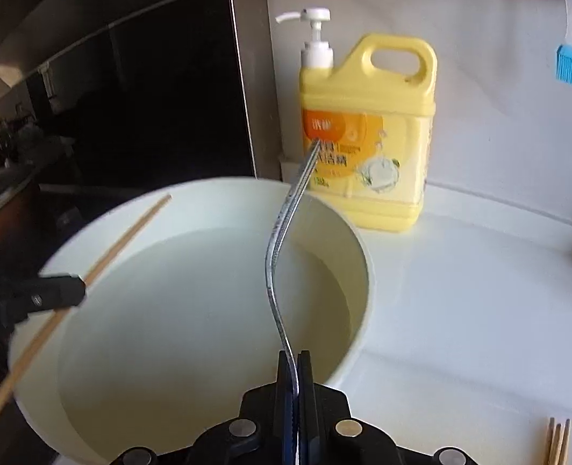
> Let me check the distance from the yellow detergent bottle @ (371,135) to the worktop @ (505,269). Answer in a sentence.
The straight-line distance between the yellow detergent bottle @ (371,135) and the worktop @ (505,269) is 20.5 cm.
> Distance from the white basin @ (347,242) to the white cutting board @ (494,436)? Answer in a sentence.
The white cutting board @ (494,436) and the white basin @ (347,242) are 18.3 cm apart.
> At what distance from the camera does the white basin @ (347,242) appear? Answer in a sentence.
The white basin @ (347,242) appears at a camera distance of 25.4 cm.
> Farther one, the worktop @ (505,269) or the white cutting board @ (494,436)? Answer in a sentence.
Between the white cutting board @ (494,436) and the worktop @ (505,269), the one that lies farther from the camera is the worktop.
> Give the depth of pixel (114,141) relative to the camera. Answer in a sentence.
From the lens, pixel (114,141) is about 48.6 cm away.
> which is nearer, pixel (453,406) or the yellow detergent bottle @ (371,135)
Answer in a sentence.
Of pixel (453,406) and the yellow detergent bottle @ (371,135), the one in front from the camera's view is pixel (453,406).
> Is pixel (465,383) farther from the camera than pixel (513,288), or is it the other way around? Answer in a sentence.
Measured from the camera, the farther of pixel (465,383) and pixel (513,288) is pixel (513,288).
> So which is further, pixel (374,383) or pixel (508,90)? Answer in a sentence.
Between pixel (374,383) and pixel (508,90), the greater distance from the camera belongs to pixel (508,90).
